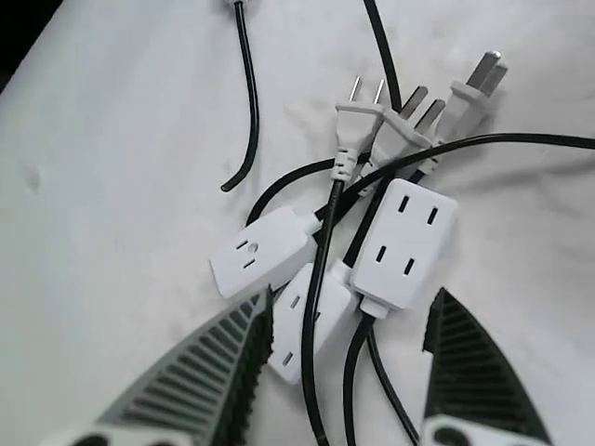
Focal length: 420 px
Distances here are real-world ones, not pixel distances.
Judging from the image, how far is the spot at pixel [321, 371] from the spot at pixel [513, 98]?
I'd say 5.3 inches.
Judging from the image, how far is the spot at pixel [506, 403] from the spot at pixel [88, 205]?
I'd say 9.3 inches.
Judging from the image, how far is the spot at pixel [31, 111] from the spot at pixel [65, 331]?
I'd say 5.7 inches.
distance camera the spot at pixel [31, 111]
Looks like 11.0 inches.
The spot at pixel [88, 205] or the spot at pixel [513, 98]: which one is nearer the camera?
The spot at pixel [513, 98], by the look of it.
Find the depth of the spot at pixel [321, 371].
The spot at pixel [321, 371] sits about 7.2 inches away.
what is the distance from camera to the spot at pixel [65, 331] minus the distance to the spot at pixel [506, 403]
My estimate is 6.6 inches.
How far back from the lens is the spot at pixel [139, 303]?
Approximately 9.0 inches.
